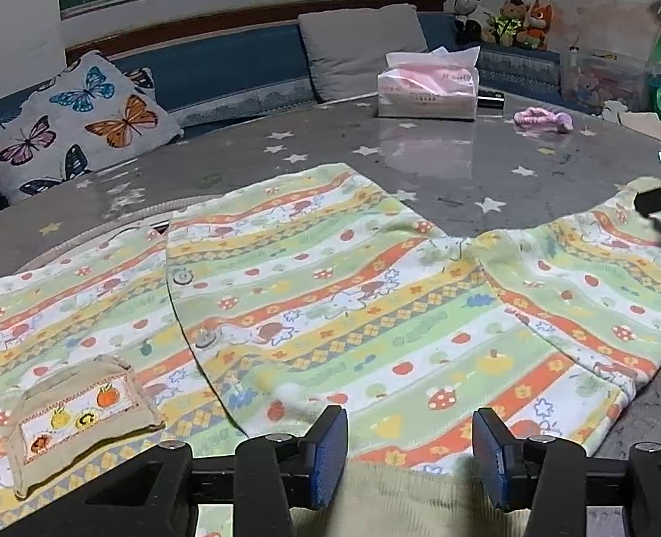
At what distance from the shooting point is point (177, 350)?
0.246 meters

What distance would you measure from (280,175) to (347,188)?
0.086 m

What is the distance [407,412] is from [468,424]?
0.082 ft

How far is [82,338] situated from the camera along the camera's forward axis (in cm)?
26.1

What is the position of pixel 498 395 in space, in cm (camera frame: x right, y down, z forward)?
(6.9, 5.3, 18.8)

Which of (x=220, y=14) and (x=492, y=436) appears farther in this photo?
(x=220, y=14)

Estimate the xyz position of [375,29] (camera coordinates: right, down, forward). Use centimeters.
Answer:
(16.2, -104.4, 192.9)

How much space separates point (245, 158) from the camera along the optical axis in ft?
1.611

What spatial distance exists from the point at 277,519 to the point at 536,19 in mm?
2497

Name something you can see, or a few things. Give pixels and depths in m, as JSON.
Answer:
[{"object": "pink scrunchie", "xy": [541, 120], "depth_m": 0.522}, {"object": "small chest pocket", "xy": [79, 416], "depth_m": 0.210}, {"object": "tissue box", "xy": [426, 92], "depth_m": 0.547}, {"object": "olive ribbed cuff", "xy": [407, 501], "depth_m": 0.147}, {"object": "grey star-patterned table", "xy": [439, 180], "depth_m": 0.400}]

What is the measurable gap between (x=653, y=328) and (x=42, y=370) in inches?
13.22

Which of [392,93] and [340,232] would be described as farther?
[392,93]

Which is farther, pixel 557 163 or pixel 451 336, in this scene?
pixel 557 163

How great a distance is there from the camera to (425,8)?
2.538 metres

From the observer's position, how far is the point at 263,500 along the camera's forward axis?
76 mm

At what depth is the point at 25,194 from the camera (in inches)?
47.07

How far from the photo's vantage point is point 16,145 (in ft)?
4.069

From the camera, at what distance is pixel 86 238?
1.228ft
